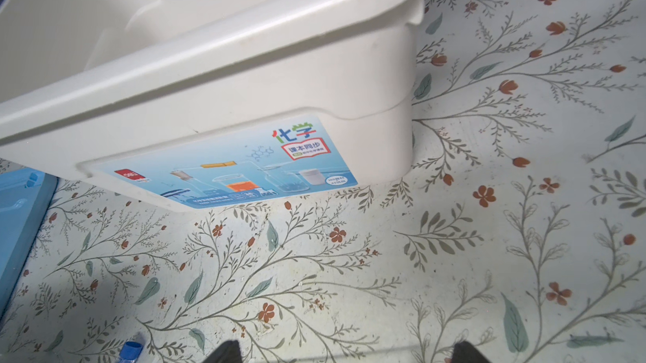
Whether the white bin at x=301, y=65 is to the gripper's right. No.
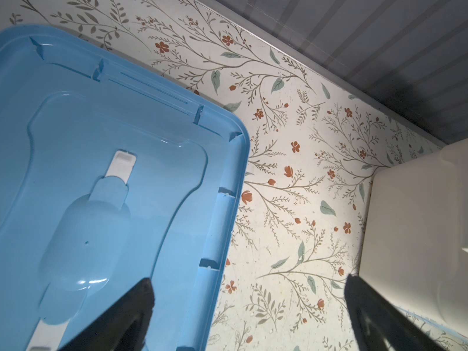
Whether the blue lid is to the gripper's right. No.
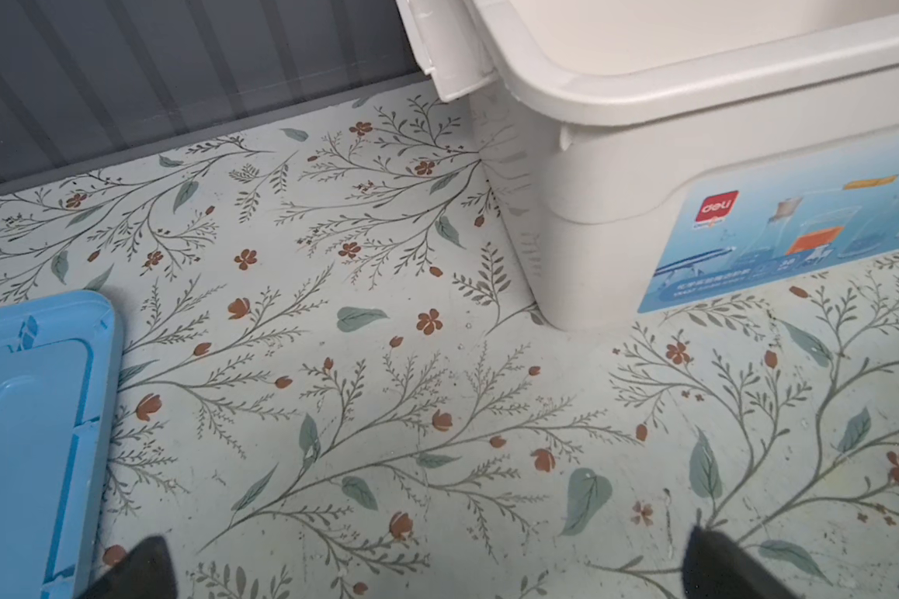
Whether the white plastic storage bin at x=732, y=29 is to the gripper's right. Yes.
